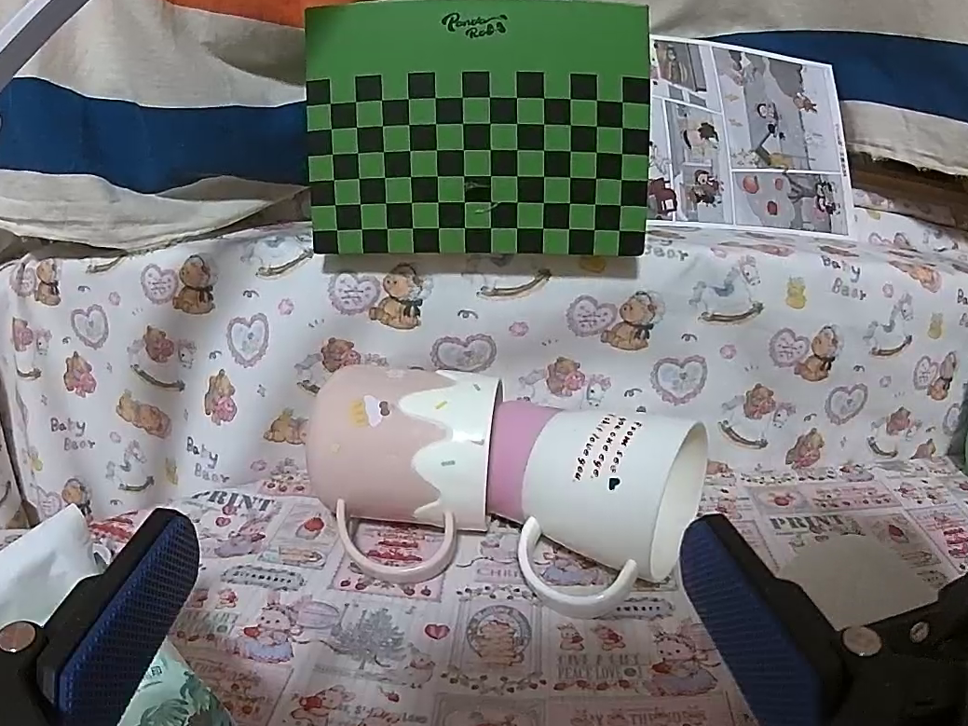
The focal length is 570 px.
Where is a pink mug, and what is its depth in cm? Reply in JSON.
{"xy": [399, 444], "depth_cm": 26.6}
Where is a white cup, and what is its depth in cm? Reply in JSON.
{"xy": [611, 486], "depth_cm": 23.2}
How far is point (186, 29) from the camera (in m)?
0.297
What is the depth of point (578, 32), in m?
0.242
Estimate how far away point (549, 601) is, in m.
0.232
